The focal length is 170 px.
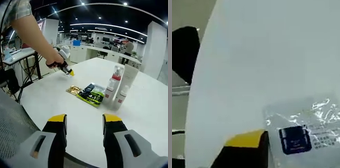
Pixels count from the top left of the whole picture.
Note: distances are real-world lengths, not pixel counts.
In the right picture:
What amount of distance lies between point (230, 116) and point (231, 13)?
0.438ft

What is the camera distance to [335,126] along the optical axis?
0.124 m

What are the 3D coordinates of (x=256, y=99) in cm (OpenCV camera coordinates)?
(0.0, 1.4, 14.9)

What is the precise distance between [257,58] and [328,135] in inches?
3.87

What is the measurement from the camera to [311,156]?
11.9 centimetres

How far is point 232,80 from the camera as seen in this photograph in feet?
0.533

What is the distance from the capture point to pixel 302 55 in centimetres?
16.0

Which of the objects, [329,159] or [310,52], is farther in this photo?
[310,52]

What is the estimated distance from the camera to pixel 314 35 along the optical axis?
0.168 meters

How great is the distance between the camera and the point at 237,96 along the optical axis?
0.154 m

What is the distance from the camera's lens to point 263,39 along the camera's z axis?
0.178 m

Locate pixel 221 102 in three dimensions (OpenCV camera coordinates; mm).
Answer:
(-33, 17, 155)

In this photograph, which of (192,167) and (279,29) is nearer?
(192,167)

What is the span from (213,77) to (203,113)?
37mm

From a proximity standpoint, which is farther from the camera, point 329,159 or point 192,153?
point 192,153

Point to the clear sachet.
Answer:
(305,134)

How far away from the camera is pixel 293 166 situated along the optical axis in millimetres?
118

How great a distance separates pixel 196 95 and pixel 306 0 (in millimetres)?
180
